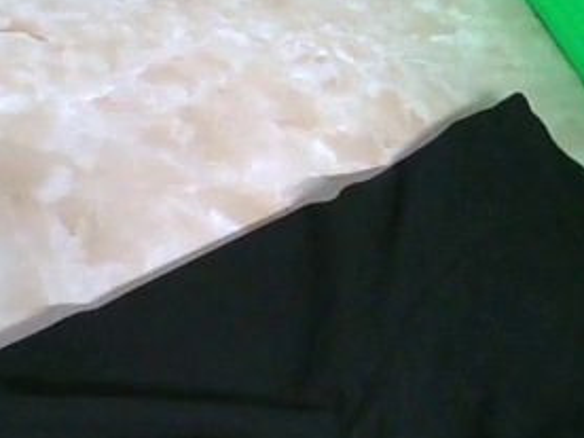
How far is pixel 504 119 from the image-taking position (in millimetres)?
537

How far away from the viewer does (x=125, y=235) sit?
15.98 inches

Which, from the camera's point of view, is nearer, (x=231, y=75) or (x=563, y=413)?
(x=563, y=413)

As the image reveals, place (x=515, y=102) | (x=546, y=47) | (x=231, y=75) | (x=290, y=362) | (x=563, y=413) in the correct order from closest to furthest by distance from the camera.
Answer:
(x=290, y=362), (x=563, y=413), (x=231, y=75), (x=515, y=102), (x=546, y=47)

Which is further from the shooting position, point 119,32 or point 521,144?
point 521,144

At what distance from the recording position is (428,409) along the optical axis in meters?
0.410

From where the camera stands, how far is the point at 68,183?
41.0 centimetres

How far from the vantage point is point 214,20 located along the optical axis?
0.514 m

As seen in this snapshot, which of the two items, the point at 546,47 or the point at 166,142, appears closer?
the point at 166,142

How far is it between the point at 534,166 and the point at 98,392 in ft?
1.003

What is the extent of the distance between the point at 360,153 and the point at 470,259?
0.086 meters

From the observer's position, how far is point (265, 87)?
498 millimetres

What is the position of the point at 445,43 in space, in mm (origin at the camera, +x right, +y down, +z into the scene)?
(99, -116, 581)

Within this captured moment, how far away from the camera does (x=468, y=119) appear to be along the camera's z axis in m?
0.527

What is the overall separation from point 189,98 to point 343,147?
9.4cm

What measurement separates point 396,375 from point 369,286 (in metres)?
0.048

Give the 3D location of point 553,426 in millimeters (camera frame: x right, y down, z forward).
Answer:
(127, 103, 432)

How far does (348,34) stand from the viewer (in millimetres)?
552

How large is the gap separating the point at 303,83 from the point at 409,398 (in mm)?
202

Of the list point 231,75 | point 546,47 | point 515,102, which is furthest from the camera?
point 546,47

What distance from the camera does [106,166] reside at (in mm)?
425

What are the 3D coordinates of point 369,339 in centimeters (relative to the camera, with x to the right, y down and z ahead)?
(3.7, 5.9, 41.8)

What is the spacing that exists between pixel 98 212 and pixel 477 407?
20.9 centimetres
